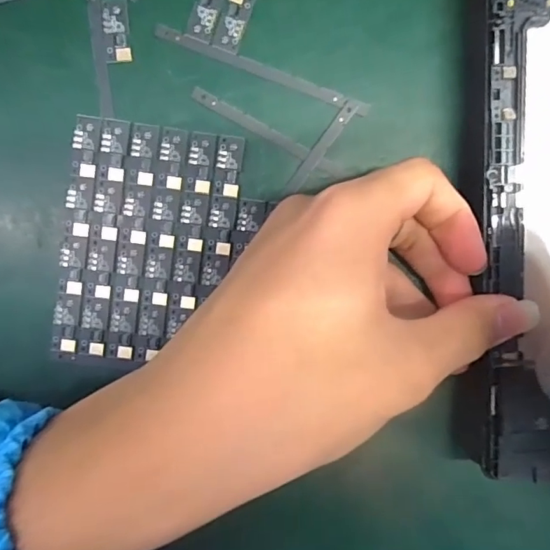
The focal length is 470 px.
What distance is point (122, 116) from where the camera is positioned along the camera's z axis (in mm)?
201

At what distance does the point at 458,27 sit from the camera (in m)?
0.200

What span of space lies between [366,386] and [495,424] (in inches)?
3.37

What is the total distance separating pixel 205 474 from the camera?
13.0 cm

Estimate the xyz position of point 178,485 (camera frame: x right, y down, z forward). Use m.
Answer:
(-0.026, 0.057, 0.130)

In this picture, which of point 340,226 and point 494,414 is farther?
point 494,414

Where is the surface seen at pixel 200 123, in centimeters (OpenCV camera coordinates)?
(-3.2, -6.5, 20.1)

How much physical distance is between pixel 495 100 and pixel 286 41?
0.089 m

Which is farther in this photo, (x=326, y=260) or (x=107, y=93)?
(x=107, y=93)

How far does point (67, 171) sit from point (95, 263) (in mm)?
41

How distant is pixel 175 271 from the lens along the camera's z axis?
0.206m

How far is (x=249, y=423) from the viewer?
0.129 m

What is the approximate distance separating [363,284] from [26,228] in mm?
148

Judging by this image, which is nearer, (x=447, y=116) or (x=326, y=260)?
(x=326, y=260)

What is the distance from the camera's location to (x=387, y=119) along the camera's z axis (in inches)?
8.12

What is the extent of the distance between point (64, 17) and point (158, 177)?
7.7 cm

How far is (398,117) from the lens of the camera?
0.678 feet

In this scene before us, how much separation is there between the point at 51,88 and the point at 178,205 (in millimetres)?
72

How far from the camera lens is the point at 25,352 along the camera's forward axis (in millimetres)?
209

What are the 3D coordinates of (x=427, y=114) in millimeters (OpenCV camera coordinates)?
(67, -71, 207)

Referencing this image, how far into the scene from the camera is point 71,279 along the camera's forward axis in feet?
0.673
